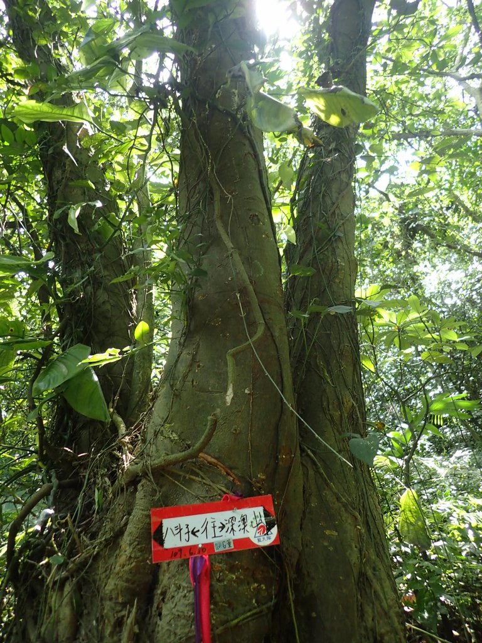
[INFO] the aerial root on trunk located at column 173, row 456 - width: 2.8cm
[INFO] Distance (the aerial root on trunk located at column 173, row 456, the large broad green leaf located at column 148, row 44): 100.4cm
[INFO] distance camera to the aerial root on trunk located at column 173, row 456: 113.7cm
